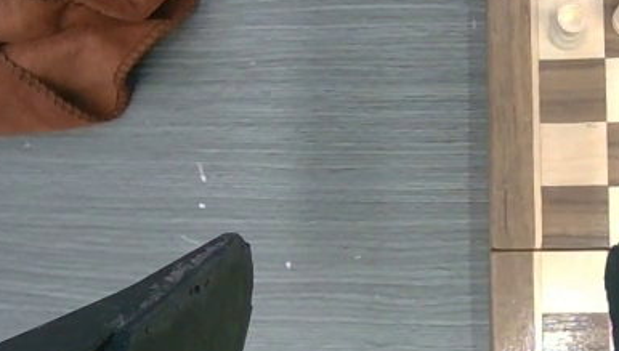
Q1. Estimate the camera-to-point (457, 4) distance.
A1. 34.6 centimeters

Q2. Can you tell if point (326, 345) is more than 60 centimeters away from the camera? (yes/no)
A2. No

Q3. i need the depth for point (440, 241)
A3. 34.6 centimeters

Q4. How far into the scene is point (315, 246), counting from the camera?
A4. 36.4 centimeters

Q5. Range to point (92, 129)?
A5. 40.0 centimeters

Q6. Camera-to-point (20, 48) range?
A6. 36.9 centimeters

